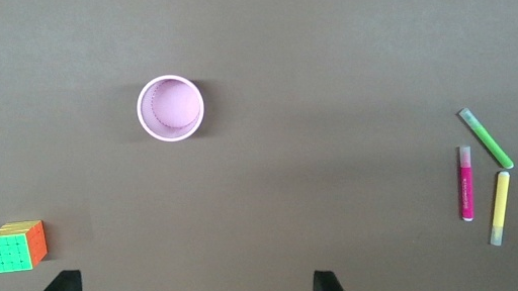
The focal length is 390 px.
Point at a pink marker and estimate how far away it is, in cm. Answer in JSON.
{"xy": [465, 151], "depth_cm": 65.8}
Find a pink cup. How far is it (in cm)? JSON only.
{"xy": [171, 102], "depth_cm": 61.6}
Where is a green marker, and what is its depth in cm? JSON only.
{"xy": [465, 113], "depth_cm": 64.6}
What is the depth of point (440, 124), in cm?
65.2
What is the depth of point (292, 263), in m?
0.68
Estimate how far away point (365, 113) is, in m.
0.64
